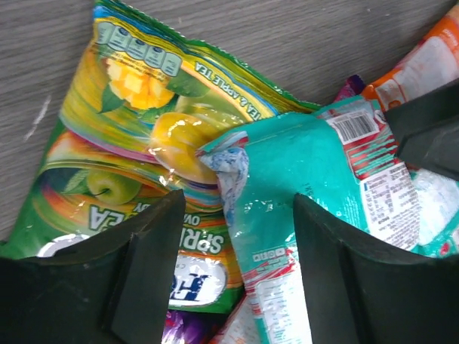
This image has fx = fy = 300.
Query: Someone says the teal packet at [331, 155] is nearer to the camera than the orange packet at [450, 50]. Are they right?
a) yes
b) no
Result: a
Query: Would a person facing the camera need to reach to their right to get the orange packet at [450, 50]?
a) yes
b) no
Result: b
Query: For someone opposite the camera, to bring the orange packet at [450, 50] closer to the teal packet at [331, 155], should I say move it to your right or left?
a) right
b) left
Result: a
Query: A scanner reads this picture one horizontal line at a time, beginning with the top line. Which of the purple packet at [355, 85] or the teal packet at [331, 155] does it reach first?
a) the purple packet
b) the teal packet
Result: a
